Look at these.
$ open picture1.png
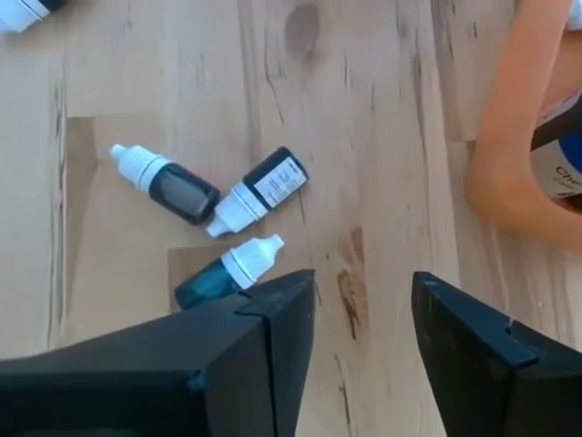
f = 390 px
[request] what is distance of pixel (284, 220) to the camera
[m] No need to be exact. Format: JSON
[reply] {"result_m": 0.18}
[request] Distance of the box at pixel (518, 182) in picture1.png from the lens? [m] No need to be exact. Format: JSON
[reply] {"result_m": 0.13}
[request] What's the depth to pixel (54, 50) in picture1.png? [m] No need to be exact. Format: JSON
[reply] {"result_m": 0.19}
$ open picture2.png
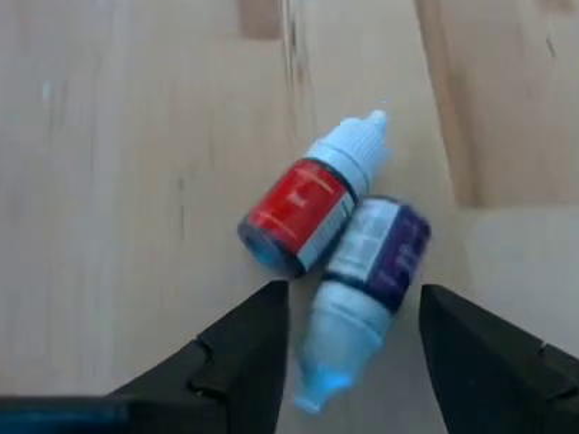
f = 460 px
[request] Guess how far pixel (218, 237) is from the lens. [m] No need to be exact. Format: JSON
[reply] {"result_m": 0.12}
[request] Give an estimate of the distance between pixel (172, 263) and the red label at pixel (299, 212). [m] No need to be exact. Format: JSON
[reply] {"result_m": 0.04}
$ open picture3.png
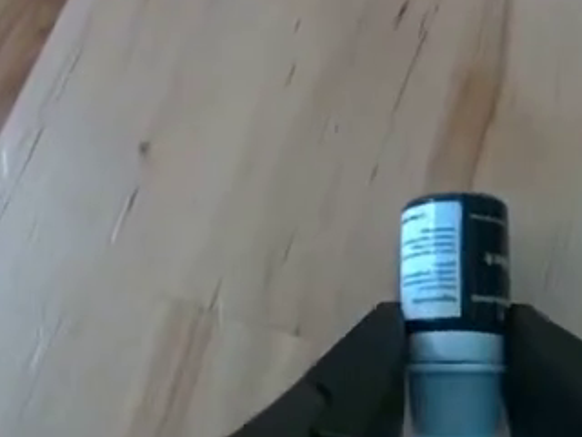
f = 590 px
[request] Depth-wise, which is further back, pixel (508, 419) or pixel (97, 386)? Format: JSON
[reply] {"result": "pixel (97, 386)"}
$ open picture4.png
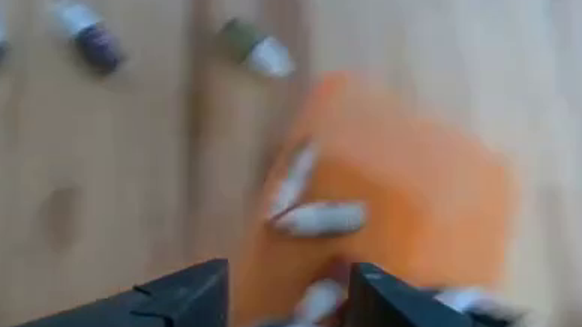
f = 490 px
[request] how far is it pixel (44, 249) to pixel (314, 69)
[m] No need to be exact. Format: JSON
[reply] {"result_m": 0.20}
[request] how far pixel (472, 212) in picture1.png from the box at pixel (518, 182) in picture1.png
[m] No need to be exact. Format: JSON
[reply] {"result_m": 0.05}
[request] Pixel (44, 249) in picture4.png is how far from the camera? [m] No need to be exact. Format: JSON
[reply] {"result_m": 0.23}
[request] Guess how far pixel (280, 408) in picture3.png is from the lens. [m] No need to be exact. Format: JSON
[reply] {"result_m": 0.07}
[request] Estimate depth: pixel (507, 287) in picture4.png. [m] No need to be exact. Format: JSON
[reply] {"result_m": 0.33}
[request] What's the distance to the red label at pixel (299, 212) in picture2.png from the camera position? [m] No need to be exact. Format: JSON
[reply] {"result_m": 0.11}
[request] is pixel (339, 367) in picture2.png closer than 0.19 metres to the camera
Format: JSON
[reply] {"result": true}
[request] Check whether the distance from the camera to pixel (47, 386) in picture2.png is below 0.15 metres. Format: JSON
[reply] {"result": true}
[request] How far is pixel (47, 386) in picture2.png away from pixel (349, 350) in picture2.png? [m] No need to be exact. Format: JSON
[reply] {"result_m": 0.07}
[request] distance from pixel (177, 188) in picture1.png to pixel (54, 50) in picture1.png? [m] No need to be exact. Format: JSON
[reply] {"result_m": 0.09}
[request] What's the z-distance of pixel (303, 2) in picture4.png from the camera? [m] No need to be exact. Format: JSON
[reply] {"result_m": 0.35}
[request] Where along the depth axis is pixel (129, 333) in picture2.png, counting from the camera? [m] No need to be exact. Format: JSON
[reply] {"result_m": 0.11}
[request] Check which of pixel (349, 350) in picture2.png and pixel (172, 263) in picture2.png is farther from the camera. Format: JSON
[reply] {"result": "pixel (172, 263) in picture2.png"}
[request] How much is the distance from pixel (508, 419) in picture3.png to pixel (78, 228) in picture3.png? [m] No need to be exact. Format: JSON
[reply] {"result_m": 0.10}
